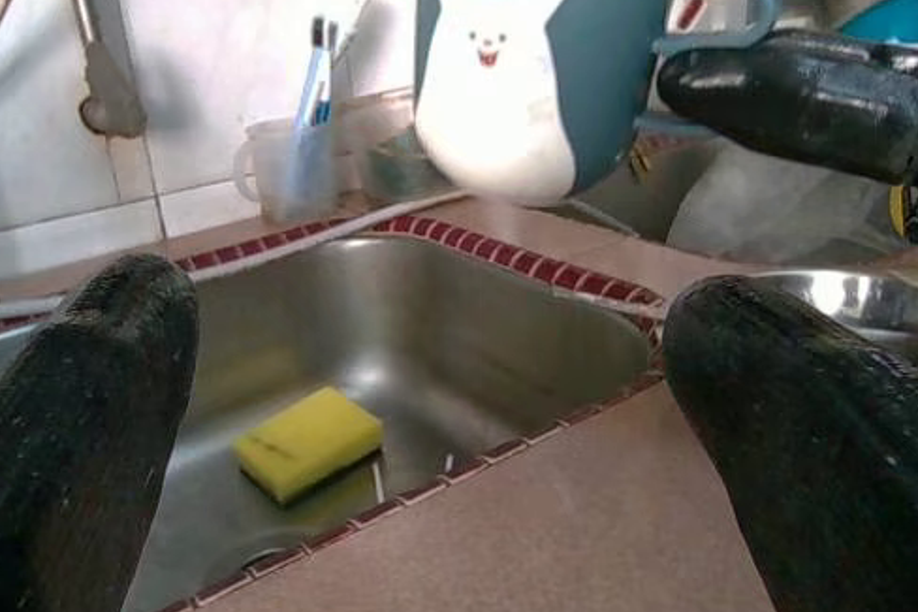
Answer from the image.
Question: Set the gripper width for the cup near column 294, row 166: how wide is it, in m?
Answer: 0.085m

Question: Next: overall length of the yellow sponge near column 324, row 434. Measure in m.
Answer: 0.096m

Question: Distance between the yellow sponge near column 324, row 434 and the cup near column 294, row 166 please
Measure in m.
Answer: 0.211m

